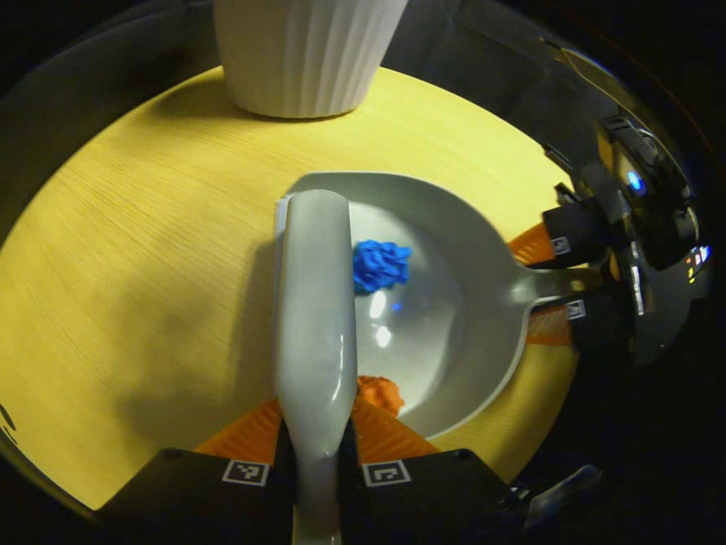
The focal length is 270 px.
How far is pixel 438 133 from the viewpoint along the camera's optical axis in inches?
12.47

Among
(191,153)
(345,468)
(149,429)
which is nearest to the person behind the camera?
(345,468)

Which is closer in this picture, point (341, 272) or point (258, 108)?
point (341, 272)

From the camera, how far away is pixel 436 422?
0.484 feet

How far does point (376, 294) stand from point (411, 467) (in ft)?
0.479

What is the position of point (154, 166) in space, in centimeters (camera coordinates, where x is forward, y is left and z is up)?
(19.3, 21.8, 13.8)

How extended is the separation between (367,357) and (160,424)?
0.595 ft

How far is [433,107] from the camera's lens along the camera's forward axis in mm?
353

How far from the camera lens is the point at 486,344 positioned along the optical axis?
18.8 cm

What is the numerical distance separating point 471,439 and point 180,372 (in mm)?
266

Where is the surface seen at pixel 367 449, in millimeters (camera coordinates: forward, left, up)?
(85, -6, -82)

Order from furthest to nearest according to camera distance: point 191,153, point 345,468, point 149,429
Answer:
point 191,153, point 149,429, point 345,468

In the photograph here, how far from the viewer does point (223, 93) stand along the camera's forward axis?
0.258m

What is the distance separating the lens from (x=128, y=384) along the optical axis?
12.6cm

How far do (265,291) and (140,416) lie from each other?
0.169 metres

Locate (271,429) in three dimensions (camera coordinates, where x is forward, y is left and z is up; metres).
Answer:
(0.094, 0.038, -0.083)

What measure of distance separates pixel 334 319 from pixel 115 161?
1.124ft

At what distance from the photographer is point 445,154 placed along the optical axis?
0.298m

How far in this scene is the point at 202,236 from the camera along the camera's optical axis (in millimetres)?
186

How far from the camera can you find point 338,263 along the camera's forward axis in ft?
0.447
